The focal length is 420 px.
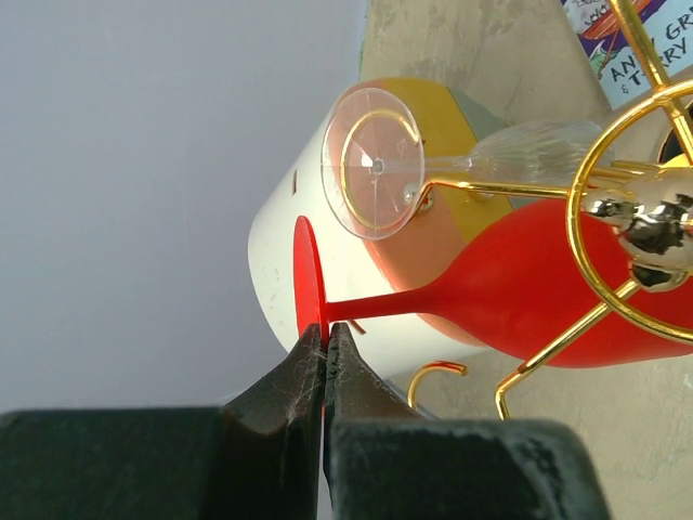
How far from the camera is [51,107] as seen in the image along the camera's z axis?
39.8cm

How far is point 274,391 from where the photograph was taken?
8.8 cm

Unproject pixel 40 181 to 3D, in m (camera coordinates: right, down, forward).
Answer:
(-0.309, -0.081, 0.412)

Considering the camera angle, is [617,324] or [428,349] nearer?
[617,324]

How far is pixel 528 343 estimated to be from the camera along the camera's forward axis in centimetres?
16.7

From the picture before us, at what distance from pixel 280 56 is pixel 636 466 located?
592mm

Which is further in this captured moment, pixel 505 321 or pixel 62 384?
pixel 62 384

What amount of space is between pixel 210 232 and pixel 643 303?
49.5 cm

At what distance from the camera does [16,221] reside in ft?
1.352

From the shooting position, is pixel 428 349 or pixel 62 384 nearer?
pixel 428 349

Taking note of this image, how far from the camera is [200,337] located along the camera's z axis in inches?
23.46

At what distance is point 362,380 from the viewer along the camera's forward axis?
3.67 inches

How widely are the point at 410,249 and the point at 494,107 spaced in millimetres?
262

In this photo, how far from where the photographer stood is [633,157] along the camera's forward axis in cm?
35.6

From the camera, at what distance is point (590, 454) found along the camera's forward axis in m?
0.431

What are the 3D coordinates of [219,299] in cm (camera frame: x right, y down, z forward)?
(-18.7, 5.1, 59.4)

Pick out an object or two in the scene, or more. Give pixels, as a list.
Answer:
- red wine glass [520, 282]
- clear wine glass [374, 163]

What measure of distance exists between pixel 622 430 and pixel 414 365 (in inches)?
9.57
